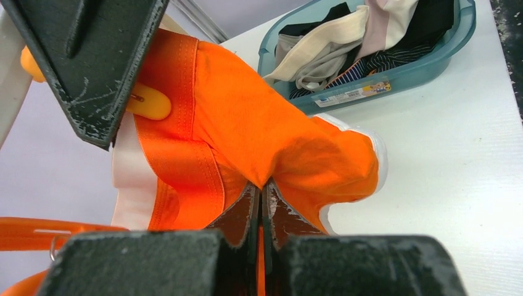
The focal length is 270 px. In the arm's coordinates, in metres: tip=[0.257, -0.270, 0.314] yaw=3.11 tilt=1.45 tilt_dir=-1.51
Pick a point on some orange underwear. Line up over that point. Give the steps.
Orange underwear: pixel (259, 123)
Where the gripper would land: (262, 181)
Offset right in the picture: about 0.016 m
Offset up in the picture: about 0.020 m
Picture right, in the arm's axes = (cos(yaw), sin(yaw)) = (cos(3.11), sin(3.11)) = (-1.000, 0.032)
Picture up, in the arm's axes = (-sin(yaw), cos(yaw)) = (-0.032, -1.000)
Move = offset right * picture right + offset up * picture up = 0.016 * (-1.000, 0.032) + 0.020 * (-0.032, -1.000) = (-0.017, -0.019) m
Target = tip + move = (0.257, -0.270) + (-0.017, -0.019) = (0.240, -0.289) m
Length of the move = sqrt((-0.017)^2 + (-0.019)^2) = 0.025 m
Lined up before moving (within 0.02 m)? 0.025 >= 0.02, so no
